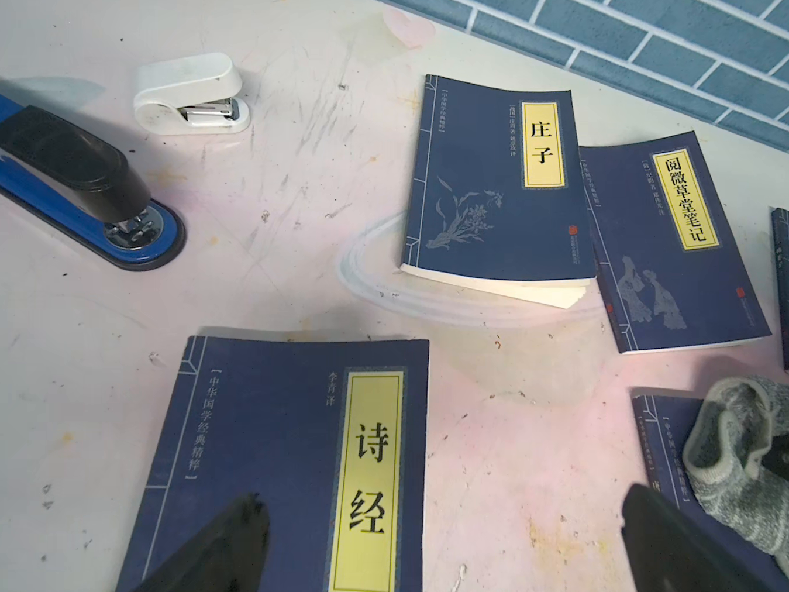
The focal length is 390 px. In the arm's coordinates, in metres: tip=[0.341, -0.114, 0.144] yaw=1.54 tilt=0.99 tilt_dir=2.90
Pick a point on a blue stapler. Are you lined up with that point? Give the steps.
Blue stapler: at (45, 164)
Going straight down, the gripper lands at: (377, 497)
Offset right in the picture ≈ -0.164 m
Offset up in the picture ≈ 0.124 m
Picture right, in the arm's axes = (cos(yaw), sin(yaw)) = (cos(1.54), sin(1.54)) = (0.031, 1.000)
Picture up, in the arm's axes = (-sin(yaw), cos(yaw)) = (-1.000, 0.031)
Move = offset right × picture right + offset up × picture up = -0.164 × (0.031, 1.000) + 0.124 × (-1.000, 0.031) = (-0.129, -0.160) m
Goal = tip + move = (0.341, -0.114) + (-0.129, -0.160) = (0.212, -0.274) m
Length of the move = √((-0.129)² + (-0.160)²) = 0.206 m
Lined up (within 0.02 m)? 0.206 ≥ 0.02, so no
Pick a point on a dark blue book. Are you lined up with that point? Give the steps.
Dark blue book: at (291, 422)
Going straight down, the gripper lands at: (377, 497)
Offset right in the picture ≈ -0.043 m
Offset up in the picture ≈ 0.031 m
Picture right, in the arm's axes = (cos(yaw), sin(yaw)) = (cos(1.54), sin(1.54)) = (0.031, 1.000)
Picture up, in the arm's axes = (-sin(yaw), cos(yaw)) = (-1.000, 0.031)
Move = offset right × picture right + offset up × picture up = -0.043 × (0.031, 1.000) + 0.031 × (-1.000, 0.031) = (-0.032, -0.042) m
Goal = tip + move = (0.341, -0.114) + (-0.032, -0.042) = (0.309, -0.156) m
Length of the move = √((-0.032)² + (-0.042)²) = 0.053 m
Lined up (within 0.02 m)? 0.053 ≥ 0.02, so no
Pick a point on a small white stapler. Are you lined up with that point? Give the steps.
Small white stapler: at (186, 100)
Going straight down, the gripper lands at: (377, 497)
Offset right in the picture ≈ -0.135 m
Offset up in the picture ≈ 0.204 m
Picture right, in the arm's axes = (cos(yaw), sin(yaw)) = (cos(1.54), sin(1.54)) = (0.031, 1.000)
Picture up, in the arm's axes = (-sin(yaw), cos(yaw)) = (-1.000, 0.031)
Move = offset right × picture right + offset up × picture up = -0.135 × (0.031, 1.000) + 0.204 × (-1.000, 0.031) = (-0.208, -0.129) m
Goal = tip + move = (0.341, -0.114) + (-0.208, -0.129) = (0.133, -0.243) m
Length of the move = √((-0.208)² + (-0.129)²) = 0.245 m
Lined up (within 0.02 m)? 0.245 ≥ 0.02, so no
